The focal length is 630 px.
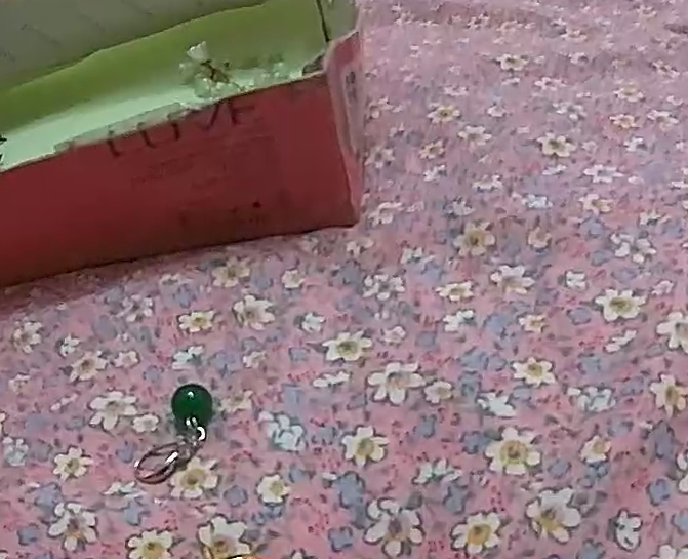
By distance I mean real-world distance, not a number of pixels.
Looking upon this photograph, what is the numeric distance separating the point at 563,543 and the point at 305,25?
26.7cm

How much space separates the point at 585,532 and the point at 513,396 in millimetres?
36

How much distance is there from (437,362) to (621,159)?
0.351ft

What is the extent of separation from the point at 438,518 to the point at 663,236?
0.109 m

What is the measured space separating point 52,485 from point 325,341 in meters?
0.076

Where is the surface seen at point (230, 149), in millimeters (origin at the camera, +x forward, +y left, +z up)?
(177, 31, 38)

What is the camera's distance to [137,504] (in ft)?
0.412

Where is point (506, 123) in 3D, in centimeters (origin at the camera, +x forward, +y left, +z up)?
(21.6, -5.8, 5.8)

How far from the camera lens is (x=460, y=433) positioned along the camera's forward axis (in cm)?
12.9

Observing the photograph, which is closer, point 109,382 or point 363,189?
point 109,382

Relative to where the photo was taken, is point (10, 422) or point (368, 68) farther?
point (368, 68)

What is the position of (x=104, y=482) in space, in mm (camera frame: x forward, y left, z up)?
(131, 55, -45)

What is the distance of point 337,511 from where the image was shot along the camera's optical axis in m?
0.119

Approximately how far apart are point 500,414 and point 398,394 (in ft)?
0.078

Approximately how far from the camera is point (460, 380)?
0.140 meters

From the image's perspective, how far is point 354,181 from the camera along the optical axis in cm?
19.7

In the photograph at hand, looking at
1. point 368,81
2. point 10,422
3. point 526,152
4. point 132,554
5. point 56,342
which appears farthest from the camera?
point 368,81

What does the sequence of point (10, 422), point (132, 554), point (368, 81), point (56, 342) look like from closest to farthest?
point (132, 554) → point (10, 422) → point (56, 342) → point (368, 81)

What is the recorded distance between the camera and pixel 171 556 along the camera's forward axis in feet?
0.376

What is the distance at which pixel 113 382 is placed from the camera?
6.08 inches

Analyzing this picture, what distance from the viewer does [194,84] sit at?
28.8cm

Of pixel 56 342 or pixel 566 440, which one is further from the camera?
pixel 56 342

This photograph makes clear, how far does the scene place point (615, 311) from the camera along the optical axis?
148mm
